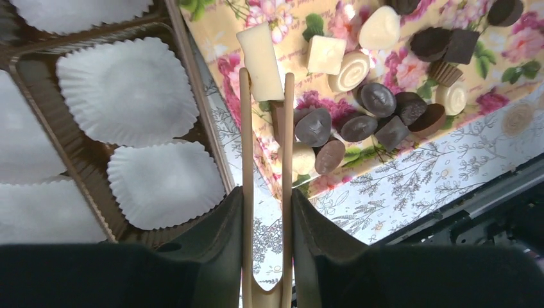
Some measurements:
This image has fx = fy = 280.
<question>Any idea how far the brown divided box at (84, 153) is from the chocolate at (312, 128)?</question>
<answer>Approx. 17.6 cm.</answer>
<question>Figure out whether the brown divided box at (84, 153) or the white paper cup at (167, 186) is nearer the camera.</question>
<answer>The brown divided box.</answer>
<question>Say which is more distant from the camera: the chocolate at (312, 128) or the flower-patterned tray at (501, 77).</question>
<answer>The flower-patterned tray.</answer>
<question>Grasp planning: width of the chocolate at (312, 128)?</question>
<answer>Approx. 3.2 cm.</answer>
